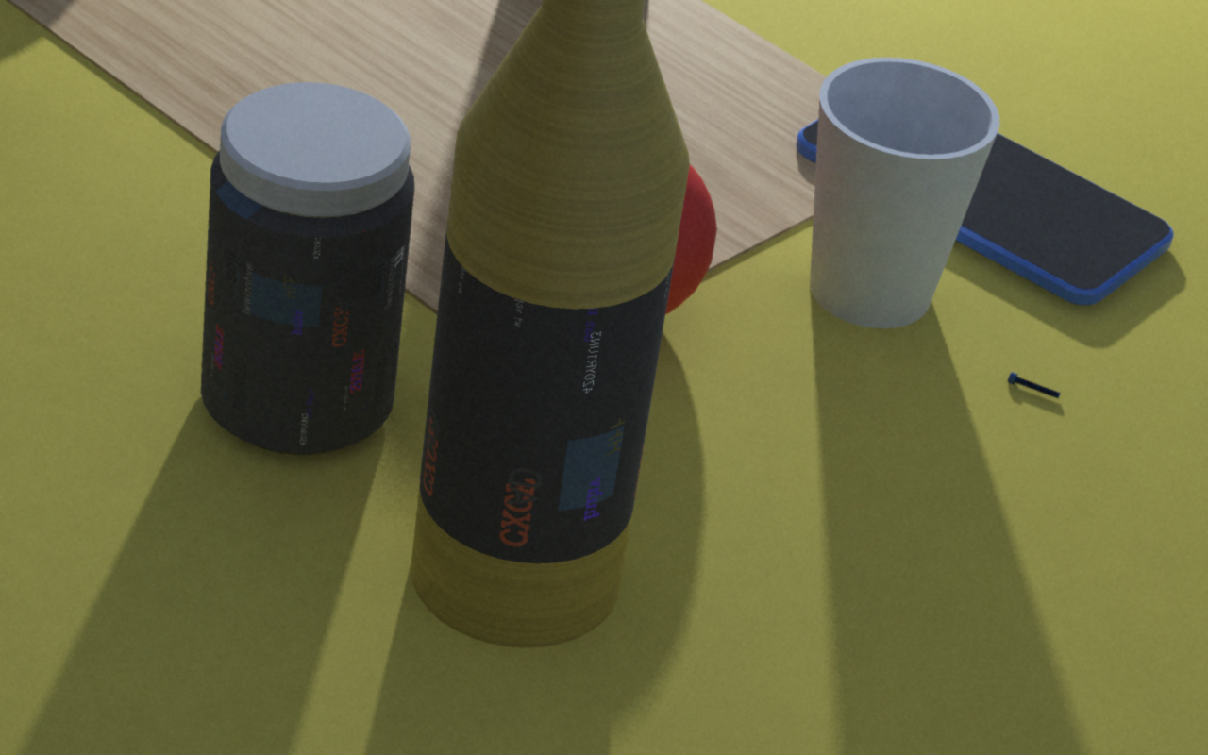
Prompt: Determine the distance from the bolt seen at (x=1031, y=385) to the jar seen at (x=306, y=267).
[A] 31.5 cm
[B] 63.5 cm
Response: [A] 31.5 cm

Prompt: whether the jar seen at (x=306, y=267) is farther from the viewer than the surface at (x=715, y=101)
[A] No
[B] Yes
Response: [A] No

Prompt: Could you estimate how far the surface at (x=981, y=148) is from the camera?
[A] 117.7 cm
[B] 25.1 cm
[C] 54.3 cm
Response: [A] 117.7 cm

